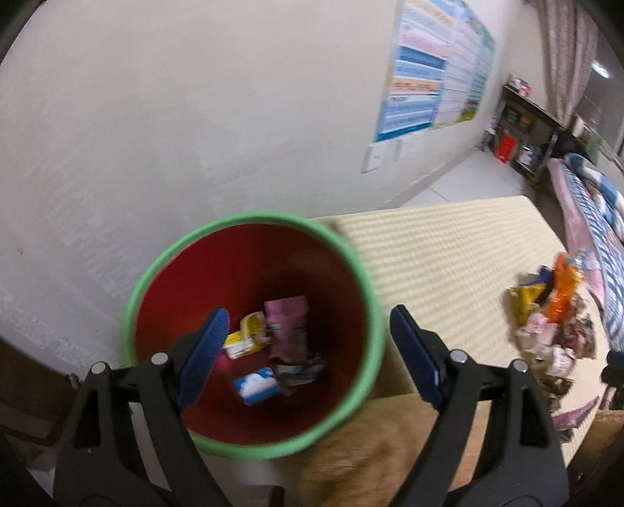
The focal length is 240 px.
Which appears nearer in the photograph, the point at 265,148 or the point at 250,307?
the point at 250,307

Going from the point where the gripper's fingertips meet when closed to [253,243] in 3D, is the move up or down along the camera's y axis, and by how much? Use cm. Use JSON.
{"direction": "up", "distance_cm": 3.8}

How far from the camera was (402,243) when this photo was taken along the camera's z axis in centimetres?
29.4

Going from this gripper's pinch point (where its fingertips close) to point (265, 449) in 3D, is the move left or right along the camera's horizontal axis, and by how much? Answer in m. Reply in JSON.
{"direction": "left", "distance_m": 0.032}

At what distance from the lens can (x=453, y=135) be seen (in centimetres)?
103.8

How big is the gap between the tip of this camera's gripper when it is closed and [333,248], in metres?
0.114

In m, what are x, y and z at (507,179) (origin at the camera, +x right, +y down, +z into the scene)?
(1.700, -0.578, 1.476)

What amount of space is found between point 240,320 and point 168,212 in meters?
0.209

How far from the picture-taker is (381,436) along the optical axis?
109 millimetres

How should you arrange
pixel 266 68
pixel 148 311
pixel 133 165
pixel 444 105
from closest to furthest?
pixel 148 311 → pixel 133 165 → pixel 266 68 → pixel 444 105

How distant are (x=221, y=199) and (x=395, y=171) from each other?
64.6cm

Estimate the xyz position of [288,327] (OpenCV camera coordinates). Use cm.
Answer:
(-3.0, 11.4, 32.5)

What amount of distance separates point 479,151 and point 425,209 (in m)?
2.144

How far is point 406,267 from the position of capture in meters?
0.271

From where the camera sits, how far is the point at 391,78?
0.462 meters

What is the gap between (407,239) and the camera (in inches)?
11.83

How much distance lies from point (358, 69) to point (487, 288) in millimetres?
463

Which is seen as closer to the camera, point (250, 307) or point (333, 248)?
point (333, 248)

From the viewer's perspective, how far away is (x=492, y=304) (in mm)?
240

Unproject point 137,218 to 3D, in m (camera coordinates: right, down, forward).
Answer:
(-0.268, -0.044, 0.300)

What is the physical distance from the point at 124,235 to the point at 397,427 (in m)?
0.418

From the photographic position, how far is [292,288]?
33.0cm

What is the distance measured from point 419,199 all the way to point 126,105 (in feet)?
3.954

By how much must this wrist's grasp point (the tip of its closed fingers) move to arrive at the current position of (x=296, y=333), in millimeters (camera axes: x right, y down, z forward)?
(-19, 87, 192)

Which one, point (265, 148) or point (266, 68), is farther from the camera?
point (265, 148)

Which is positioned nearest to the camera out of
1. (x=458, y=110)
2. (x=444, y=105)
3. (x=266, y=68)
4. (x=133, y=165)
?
(x=133, y=165)

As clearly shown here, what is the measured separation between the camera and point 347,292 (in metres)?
0.240
